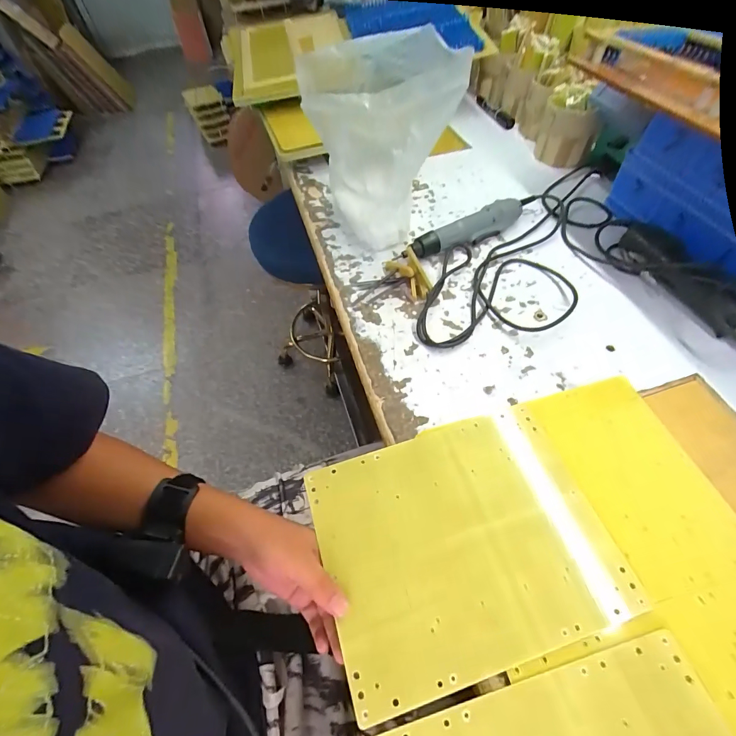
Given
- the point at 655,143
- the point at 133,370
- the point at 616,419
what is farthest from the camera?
the point at 133,370

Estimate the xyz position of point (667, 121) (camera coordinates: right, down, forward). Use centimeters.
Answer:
(37.4, -30.9, 46.8)

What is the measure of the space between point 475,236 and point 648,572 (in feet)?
1.478

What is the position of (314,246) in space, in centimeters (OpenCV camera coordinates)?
(-8.3, -19.0, 58.7)

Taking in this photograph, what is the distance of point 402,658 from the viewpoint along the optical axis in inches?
11.41

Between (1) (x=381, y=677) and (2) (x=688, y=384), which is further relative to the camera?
(2) (x=688, y=384)

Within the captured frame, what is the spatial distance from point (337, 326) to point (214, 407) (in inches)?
20.52

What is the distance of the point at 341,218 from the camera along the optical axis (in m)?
0.609

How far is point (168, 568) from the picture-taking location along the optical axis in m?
0.315

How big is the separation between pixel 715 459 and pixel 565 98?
1.934ft

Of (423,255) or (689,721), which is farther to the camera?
(423,255)

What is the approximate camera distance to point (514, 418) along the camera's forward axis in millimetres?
394

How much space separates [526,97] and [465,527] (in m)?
0.788

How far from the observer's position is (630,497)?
1.141ft

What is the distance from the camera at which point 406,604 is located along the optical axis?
311 mm

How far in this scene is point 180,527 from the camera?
1.128 feet

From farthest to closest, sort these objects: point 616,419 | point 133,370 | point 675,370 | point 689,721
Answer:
1. point 133,370
2. point 675,370
3. point 616,419
4. point 689,721

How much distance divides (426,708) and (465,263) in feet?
1.605

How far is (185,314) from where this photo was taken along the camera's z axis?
1.556m

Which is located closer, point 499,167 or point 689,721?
point 689,721

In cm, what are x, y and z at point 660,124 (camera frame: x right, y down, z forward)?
(37.3, -31.0, 47.7)

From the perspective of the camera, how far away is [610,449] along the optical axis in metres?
0.372

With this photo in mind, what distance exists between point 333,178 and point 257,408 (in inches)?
34.66
